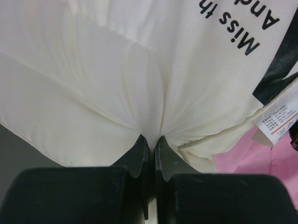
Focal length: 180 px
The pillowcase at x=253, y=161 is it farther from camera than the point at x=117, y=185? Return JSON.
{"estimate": true}
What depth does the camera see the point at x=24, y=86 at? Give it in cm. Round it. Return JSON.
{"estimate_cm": 27}
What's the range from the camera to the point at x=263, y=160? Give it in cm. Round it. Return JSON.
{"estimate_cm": 33}
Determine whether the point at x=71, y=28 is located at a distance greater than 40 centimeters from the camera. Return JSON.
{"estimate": false}
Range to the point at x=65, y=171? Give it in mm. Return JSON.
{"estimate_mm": 34}
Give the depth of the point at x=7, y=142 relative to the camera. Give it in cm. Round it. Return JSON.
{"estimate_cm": 29}
